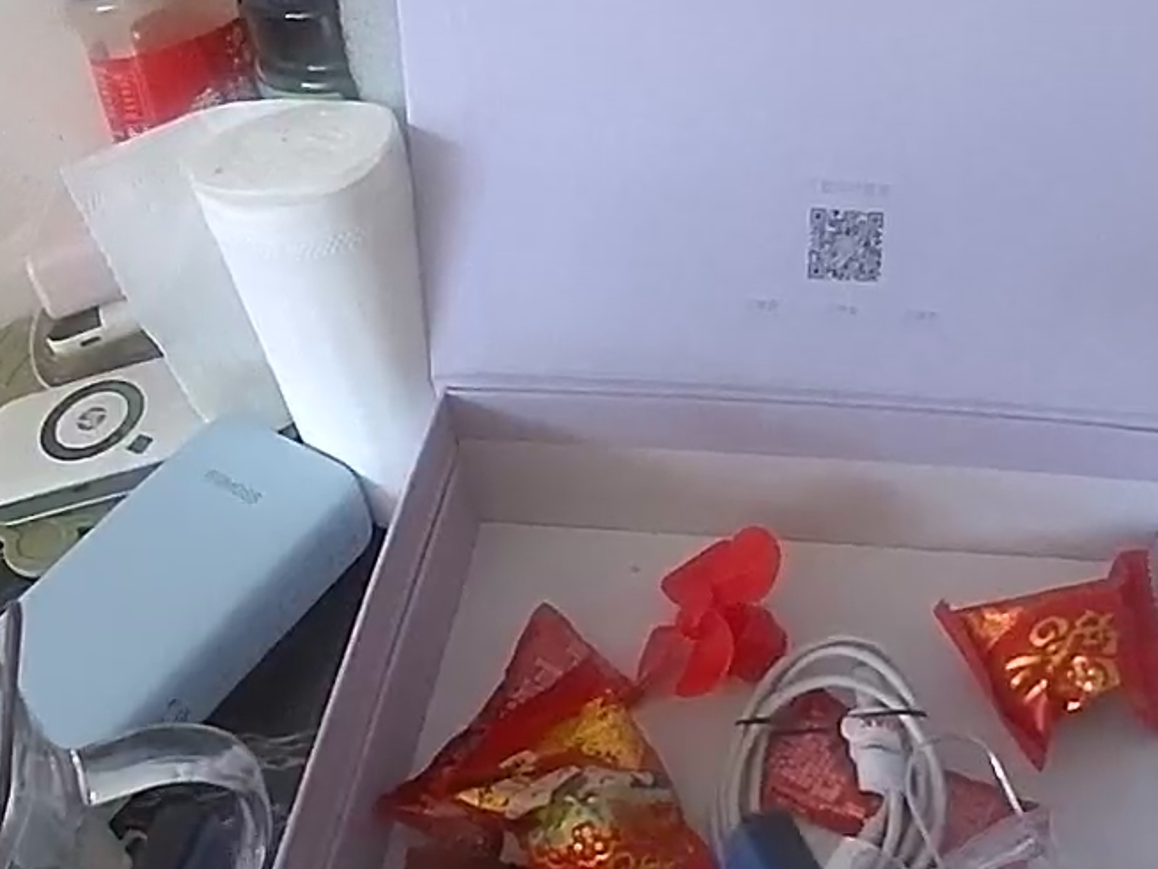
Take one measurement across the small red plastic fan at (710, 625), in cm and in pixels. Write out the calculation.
Real span ≈ 4.1 cm
Edge pixels: (707, 545), (713, 693)
Span in pixels = √((713 − 707)² + (693 − 545)²) = 148 px
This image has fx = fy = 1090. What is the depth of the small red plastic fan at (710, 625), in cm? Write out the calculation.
Depth = focal length × real span / span in pixels = 1090 × 4.1 / 148 = 30.2 cm
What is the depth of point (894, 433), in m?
0.278
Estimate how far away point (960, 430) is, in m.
0.272
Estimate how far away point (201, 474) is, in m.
0.339
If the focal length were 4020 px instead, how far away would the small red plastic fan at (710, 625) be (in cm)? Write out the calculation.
Depth = focal length × real span / span in pixels = 4020 × 4.1 / 148 = 111.4 cm
